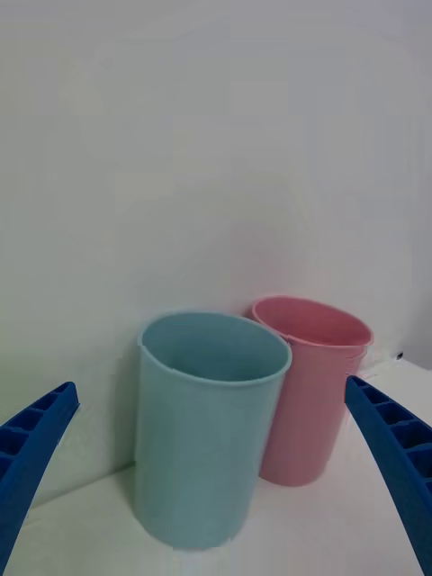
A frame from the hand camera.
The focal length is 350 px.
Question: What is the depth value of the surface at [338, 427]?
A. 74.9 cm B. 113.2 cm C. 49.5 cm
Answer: C.

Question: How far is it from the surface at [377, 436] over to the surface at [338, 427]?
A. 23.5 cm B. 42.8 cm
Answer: B.

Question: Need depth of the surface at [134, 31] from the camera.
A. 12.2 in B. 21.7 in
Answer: A.

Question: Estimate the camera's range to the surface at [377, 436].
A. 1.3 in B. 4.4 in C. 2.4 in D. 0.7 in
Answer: B.

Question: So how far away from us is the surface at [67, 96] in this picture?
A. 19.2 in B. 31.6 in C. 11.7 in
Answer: C.

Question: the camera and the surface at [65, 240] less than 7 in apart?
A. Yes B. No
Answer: B.

